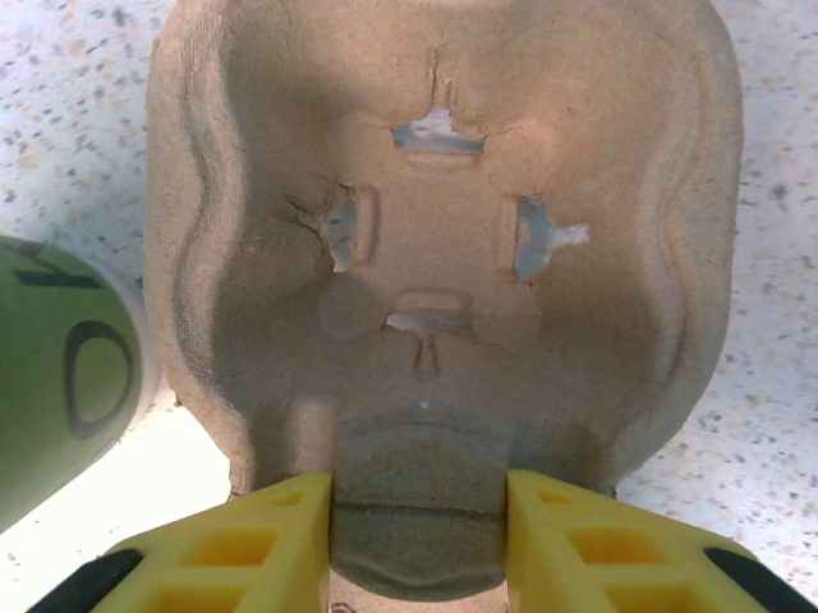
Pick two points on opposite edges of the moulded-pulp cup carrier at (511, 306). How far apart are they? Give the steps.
Actual span ≈ 10.2 cm
Edge pixels: (147, 306), (729, 306)
Span in the image = 729 - 147 = 582 px
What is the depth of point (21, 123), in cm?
14.3
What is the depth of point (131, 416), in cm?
13.4
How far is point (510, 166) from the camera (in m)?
0.126
